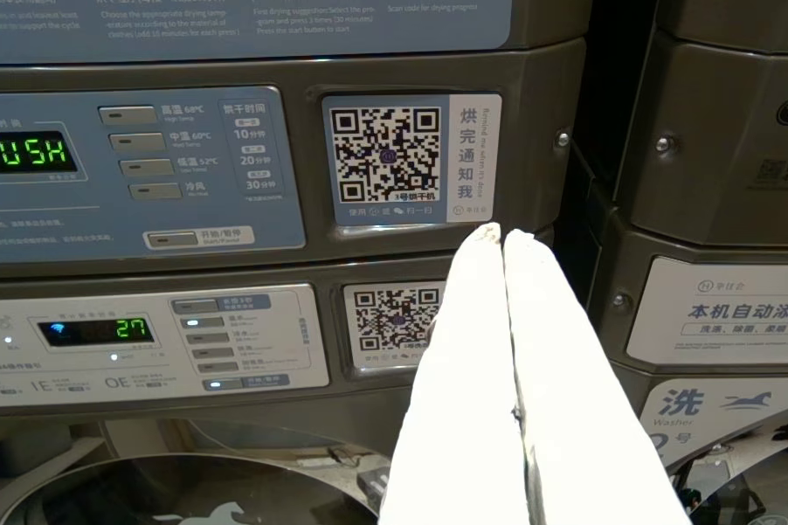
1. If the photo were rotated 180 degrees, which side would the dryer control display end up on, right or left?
Right
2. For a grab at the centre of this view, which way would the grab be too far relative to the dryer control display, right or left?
Right
